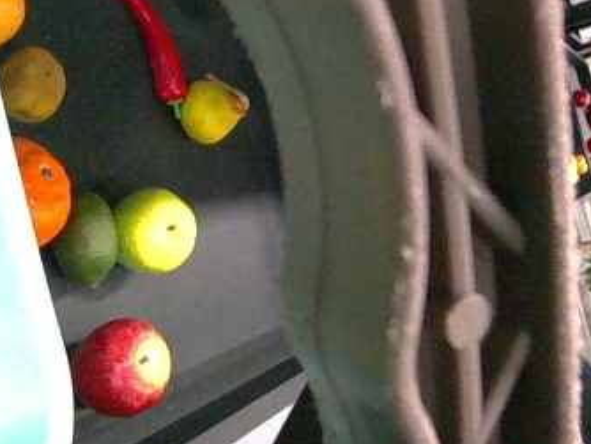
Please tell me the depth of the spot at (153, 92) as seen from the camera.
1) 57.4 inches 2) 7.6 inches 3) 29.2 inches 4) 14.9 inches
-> 3) 29.2 inches
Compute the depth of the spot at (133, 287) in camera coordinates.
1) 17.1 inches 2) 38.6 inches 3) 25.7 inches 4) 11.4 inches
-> 3) 25.7 inches
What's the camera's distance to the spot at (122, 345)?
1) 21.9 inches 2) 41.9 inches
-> 1) 21.9 inches
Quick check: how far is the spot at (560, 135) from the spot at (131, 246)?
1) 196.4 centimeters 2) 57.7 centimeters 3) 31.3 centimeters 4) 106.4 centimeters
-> 2) 57.7 centimeters
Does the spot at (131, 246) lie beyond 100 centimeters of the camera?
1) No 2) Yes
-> 1) No
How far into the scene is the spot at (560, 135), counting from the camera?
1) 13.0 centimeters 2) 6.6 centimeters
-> 2) 6.6 centimeters
